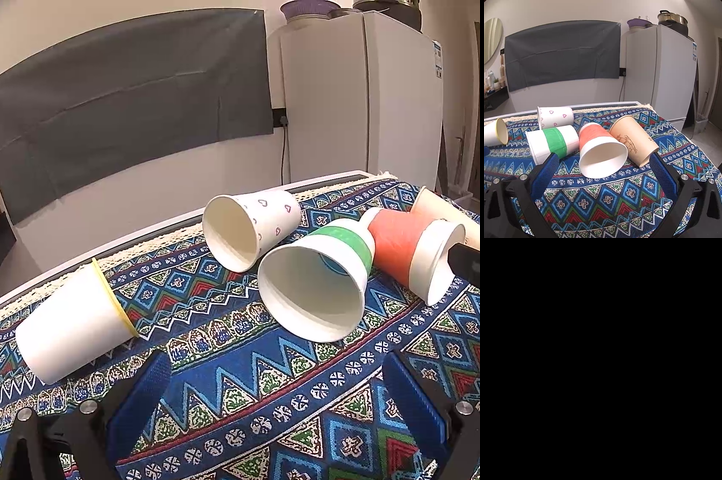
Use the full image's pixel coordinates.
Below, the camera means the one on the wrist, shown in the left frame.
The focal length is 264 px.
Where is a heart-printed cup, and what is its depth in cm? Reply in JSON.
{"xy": [251, 225], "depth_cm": 23.5}
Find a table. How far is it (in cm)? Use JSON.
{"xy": [172, 222], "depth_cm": 36.9}
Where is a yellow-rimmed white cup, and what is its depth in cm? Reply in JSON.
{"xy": [71, 324], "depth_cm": 13.6}
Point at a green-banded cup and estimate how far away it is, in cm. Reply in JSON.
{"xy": [318, 276], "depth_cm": 20.3}
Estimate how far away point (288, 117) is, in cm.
100.3
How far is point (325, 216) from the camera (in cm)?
31.1
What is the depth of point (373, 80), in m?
0.579
